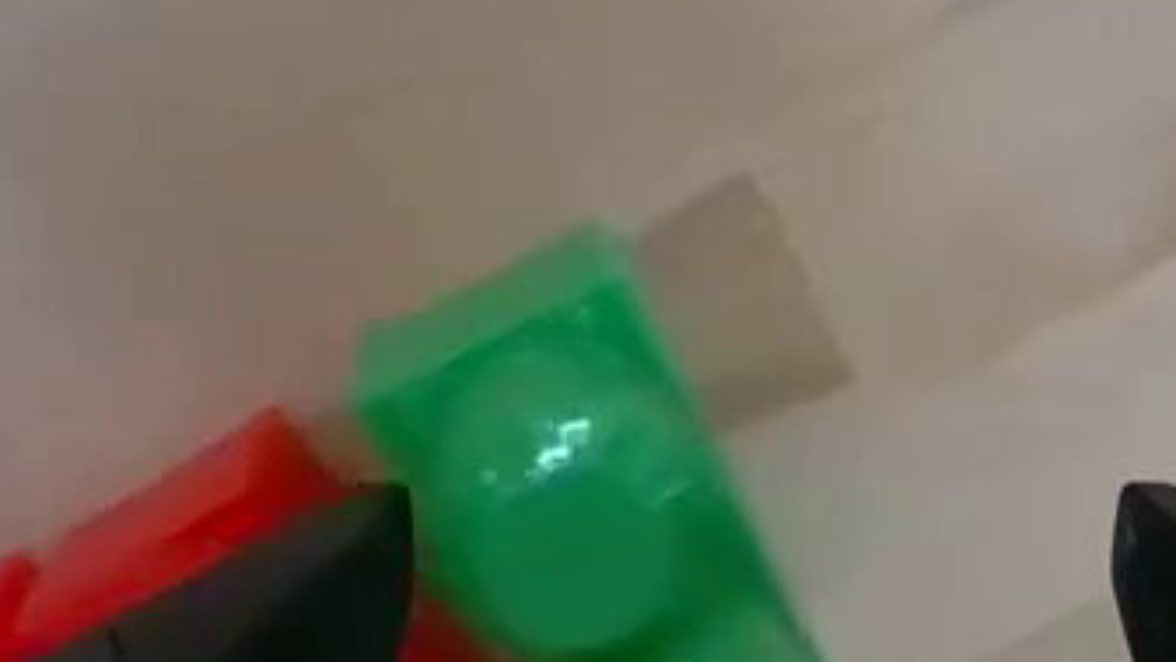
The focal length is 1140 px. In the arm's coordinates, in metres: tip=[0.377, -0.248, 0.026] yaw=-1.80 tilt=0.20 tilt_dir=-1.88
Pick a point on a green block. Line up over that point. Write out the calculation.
Green block: pixel (586, 544)
Where the gripper would land: (697, 396)
Offset right in the picture ~ -0.019 m
Offset up in the picture ~ 0.003 m
Picture right, in the arm's axes = (cos(yaw), sin(yaw)) = (cos(-1.80), sin(-1.80)) = (-0.227, -0.974)
Picture up, in the arm's axes = (-sin(yaw), cos(yaw)) = (0.974, -0.227)
Move = offset right * picture right + offset up * picture up = -0.019 * (-0.227, -0.974) + 0.003 * (0.974, -0.227) = (0.007, 0.018) m
New position = tip + move = (0.377, -0.248) + (0.007, 0.018) = (0.384, -0.230) m
Distance to move = sqrt(0.007**2 + 0.018**2) = 0.019 m
Already lined up (within 0.02 m)? 0.019 < 0.02, so yes
